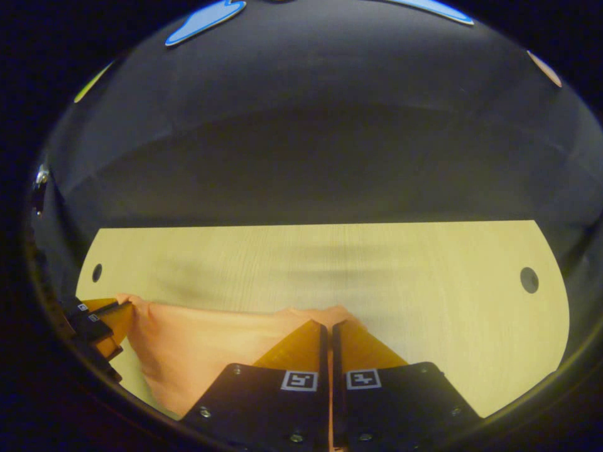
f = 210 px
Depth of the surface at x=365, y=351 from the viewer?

About 86 mm from the camera.

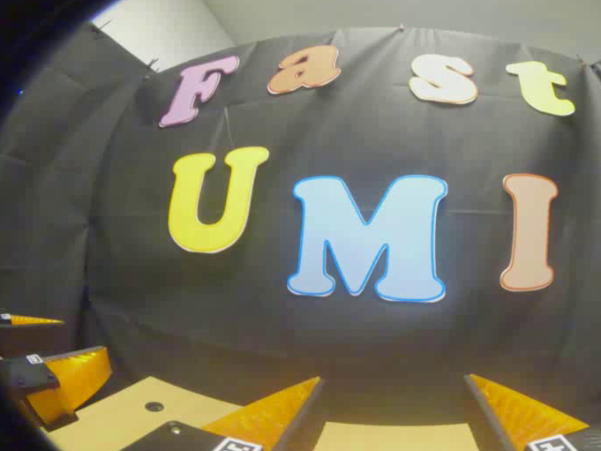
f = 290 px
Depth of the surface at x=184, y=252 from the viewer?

About 744 mm from the camera.

